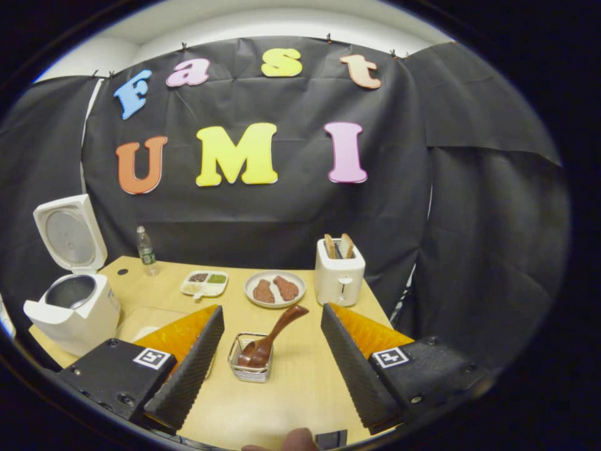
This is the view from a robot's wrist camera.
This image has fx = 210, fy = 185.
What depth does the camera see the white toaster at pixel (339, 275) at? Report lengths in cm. Roughly 51.3 centimetres from the viewpoint.
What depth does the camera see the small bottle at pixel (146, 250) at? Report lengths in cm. Roughly 59.6 centimetres from the viewpoint.
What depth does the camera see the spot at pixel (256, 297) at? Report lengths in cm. Roughly 57.2 centimetres from the viewpoint.
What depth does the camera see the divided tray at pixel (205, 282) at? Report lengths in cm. Roughly 63.2 centimetres from the viewpoint.
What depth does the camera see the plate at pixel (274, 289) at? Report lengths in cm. Roughly 62.8 centimetres from the viewpoint.
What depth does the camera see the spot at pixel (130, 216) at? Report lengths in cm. Roughly 73.6 centimetres from the viewpoint.
